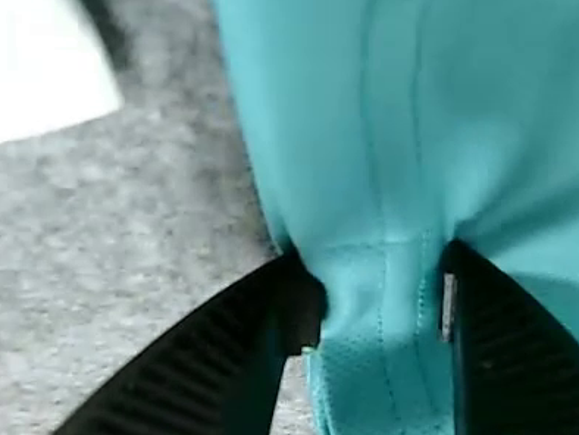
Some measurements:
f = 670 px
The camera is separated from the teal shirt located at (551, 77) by 88 mm.
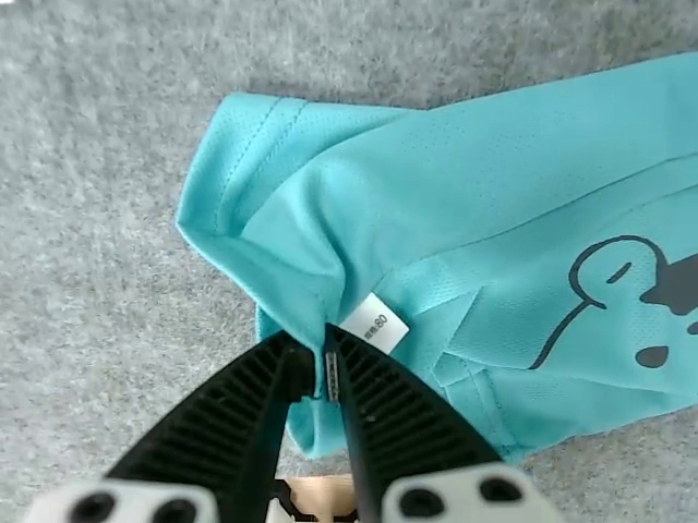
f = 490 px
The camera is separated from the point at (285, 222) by 145 mm.
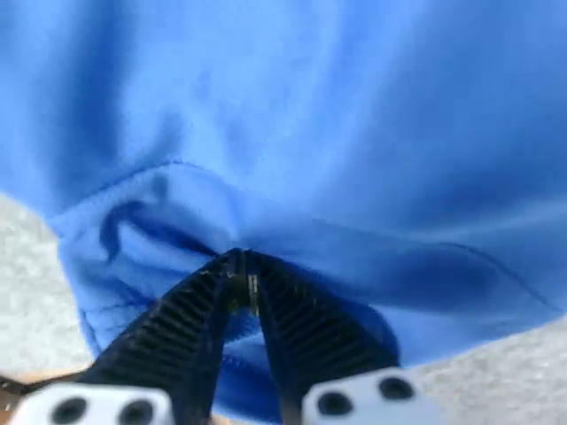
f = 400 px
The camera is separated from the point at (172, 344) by 91 mm.
